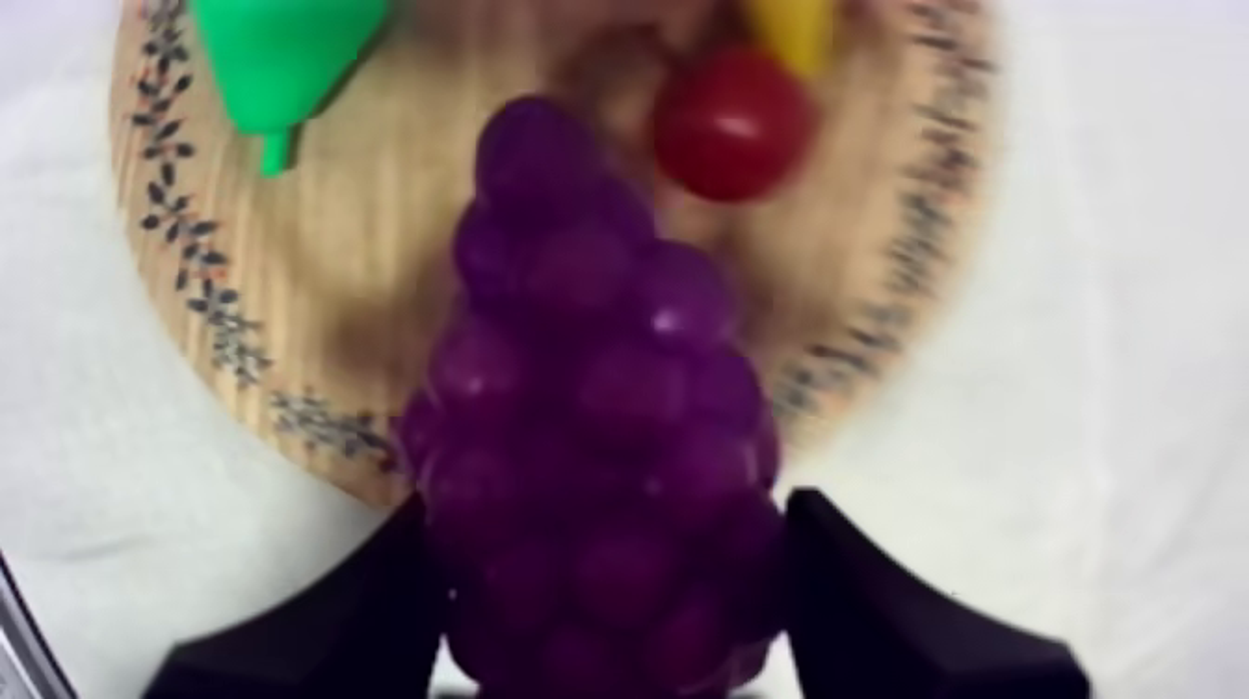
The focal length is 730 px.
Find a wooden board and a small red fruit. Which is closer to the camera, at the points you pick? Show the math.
Wooden board: pixel (894, 279), depth ~ 22.9 cm
Small red fruit: pixel (729, 119), depth ~ 18.0 cm
Comparison: 18.0 < 22.9
Closer: small red fruit
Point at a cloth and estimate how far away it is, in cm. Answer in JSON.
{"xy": [1116, 372], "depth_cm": 26.3}
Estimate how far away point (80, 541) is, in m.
0.223
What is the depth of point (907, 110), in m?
0.214
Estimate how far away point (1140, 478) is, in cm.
28.0
